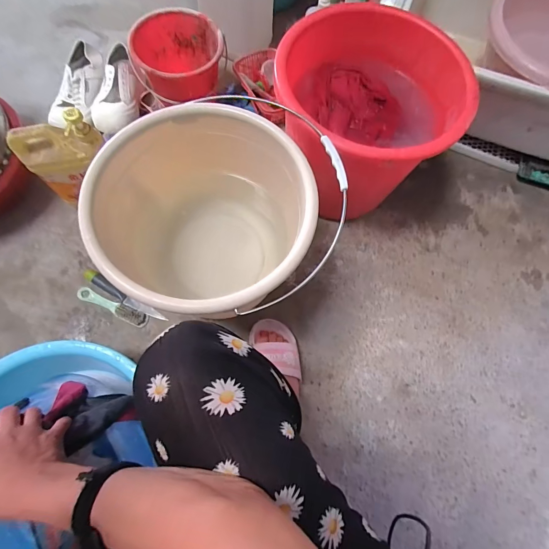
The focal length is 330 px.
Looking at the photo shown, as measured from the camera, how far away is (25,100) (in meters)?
0.82

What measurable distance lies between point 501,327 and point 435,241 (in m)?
0.24

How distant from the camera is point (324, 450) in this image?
25.62 inches

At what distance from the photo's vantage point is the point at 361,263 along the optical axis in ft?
2.55

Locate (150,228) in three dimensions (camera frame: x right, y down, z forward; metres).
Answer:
(-0.236, -0.088, 0.632)

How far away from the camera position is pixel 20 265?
2.351 ft

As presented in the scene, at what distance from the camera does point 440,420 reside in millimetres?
682

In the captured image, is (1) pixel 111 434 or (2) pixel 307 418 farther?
(2) pixel 307 418

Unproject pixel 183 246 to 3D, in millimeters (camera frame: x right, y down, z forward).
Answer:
(-195, -59, 710)

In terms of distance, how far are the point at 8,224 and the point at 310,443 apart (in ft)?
2.61

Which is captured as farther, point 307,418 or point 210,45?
point 210,45

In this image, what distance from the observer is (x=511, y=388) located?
70.4 centimetres

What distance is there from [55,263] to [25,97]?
1.462 ft

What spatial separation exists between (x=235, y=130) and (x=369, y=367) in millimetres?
534

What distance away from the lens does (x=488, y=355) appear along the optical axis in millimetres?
723

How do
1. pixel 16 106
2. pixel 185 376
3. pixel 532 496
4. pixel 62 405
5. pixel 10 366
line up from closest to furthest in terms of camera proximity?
pixel 185 376 < pixel 62 405 < pixel 10 366 < pixel 532 496 < pixel 16 106

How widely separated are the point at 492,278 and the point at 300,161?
576 mm

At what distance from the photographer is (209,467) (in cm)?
25.3

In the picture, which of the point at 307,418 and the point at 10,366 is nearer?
the point at 10,366

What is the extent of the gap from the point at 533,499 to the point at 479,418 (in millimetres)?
166

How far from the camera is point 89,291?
0.71 m

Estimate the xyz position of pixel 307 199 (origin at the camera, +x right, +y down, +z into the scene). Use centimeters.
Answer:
(4.9, -10.9, 48.6)

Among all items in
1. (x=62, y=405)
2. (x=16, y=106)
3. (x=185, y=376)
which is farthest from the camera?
(x=16, y=106)
